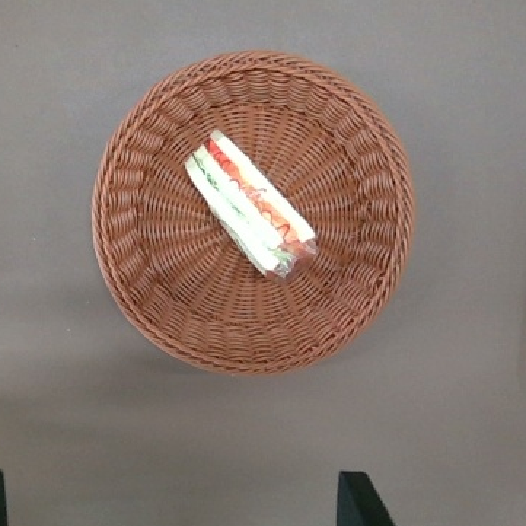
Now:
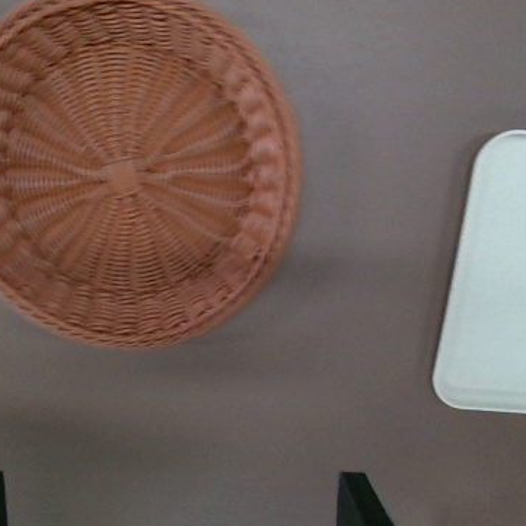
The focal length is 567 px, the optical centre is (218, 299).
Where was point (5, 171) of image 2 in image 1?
[139, 223]
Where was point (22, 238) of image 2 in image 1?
[158, 282]
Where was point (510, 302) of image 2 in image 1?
out of view
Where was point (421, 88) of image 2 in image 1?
[506, 118]
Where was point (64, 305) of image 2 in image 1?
[202, 340]
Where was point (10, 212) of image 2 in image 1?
[146, 259]
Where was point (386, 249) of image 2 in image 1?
[484, 263]
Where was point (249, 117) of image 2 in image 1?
[360, 158]
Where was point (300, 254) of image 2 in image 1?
[407, 274]
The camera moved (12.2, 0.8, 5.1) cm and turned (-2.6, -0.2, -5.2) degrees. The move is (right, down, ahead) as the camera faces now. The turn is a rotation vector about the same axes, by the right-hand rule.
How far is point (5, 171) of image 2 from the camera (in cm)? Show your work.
Same point in image 1: (139, 223)
Lens distortion: small
Corrected for the turn = (139, 223) rotated by (2.6, 0.2, 5.2) degrees = (149, 190)
Shift in x = 149 − 5 = 144 px
Pixels from centre = 149 − 218 = -69 px
Depth = (focal length × move right − pixels from centre × move ahead) ÷ shift = (567 × 12.2 − (-69) × 5.1) ÷ 144 = (6917.4 − (-351.9)) ÷ 144 = 7269.3 ÷ 144 = 50.5 cm
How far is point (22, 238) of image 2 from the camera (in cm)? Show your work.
Same point in image 1: (158, 282)
Lens distortion: small
Corrected for the turn = (158, 282) rotated by (2.6, 0.2, 5.2) degrees = (163, 251)
Shift in x = 163 − 22 = 141 px
Pixels from centre = 163 − 218 = -55 px
Depth = (focal length × move right − pixels from centre × move ahead) ÷ shift = (567 × 12.2 − (-55) × 5.1) ÷ 141 = (6917.4 − (-280.5)) ÷ 141 = 7197.9 ÷ 141 = 51.0 cm
